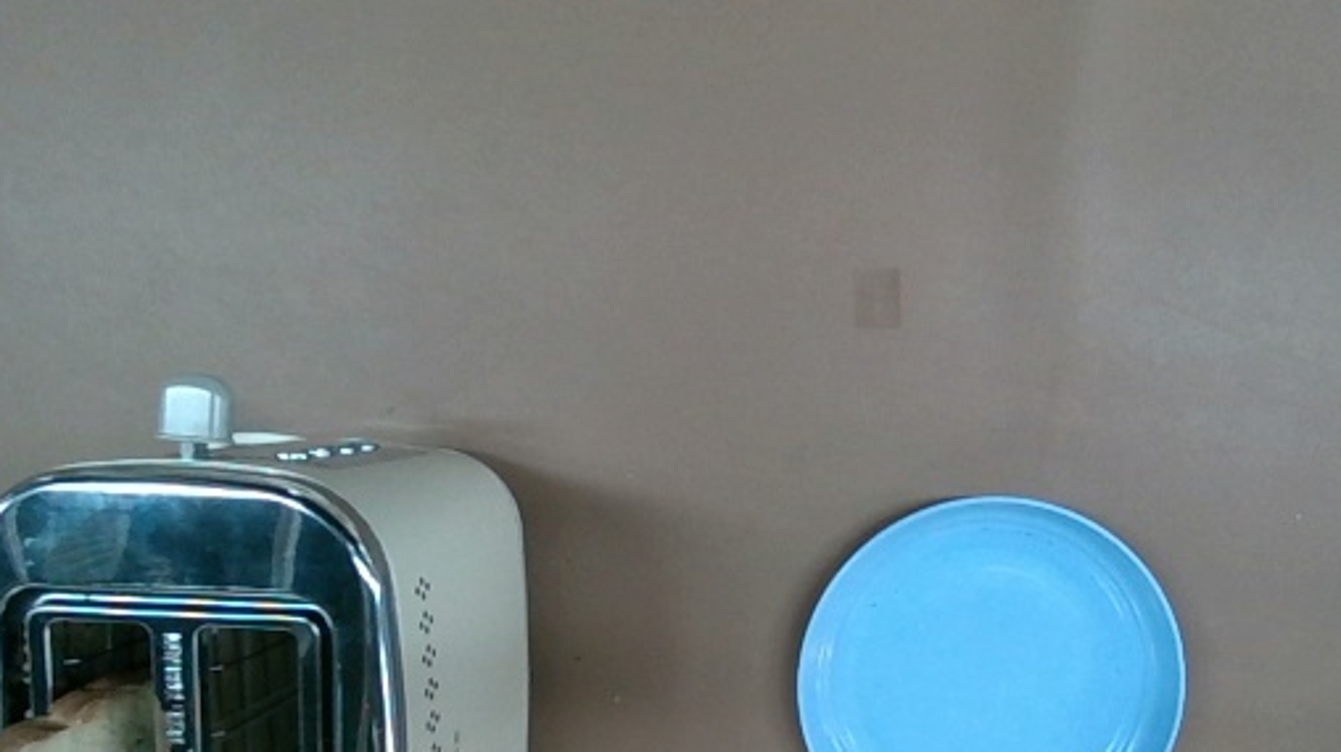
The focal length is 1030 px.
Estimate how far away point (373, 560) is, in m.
0.357
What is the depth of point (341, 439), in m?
0.527
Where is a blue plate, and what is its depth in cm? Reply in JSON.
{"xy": [991, 687], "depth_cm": 54.1}
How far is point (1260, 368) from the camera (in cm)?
52.7
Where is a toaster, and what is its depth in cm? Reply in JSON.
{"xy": [318, 600], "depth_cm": 35.4}
